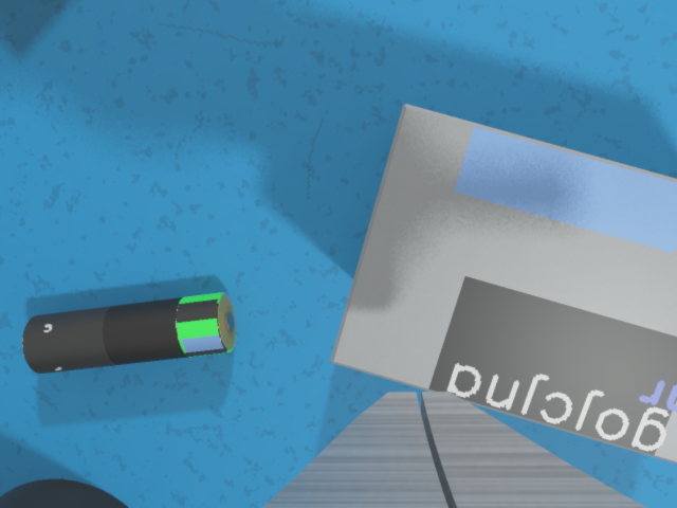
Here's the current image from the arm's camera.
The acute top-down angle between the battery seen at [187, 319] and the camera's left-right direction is 8 deg.
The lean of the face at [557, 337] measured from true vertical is 90 deg.
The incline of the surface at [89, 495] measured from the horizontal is 87 deg.
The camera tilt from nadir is 12 deg.
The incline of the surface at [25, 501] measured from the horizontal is 87 deg.
